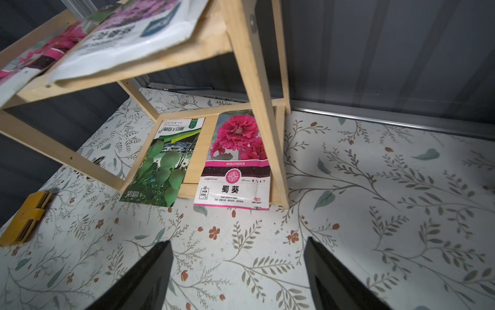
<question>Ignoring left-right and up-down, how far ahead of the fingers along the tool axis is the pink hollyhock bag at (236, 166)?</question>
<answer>~16.9 centimetres</answer>
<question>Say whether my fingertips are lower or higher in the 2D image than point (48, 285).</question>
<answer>higher</answer>
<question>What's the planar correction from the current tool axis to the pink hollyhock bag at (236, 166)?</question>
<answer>left by 0.8 centimetres, down by 5.1 centimetres</answer>
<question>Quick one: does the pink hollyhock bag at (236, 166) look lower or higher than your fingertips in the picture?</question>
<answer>higher</answer>
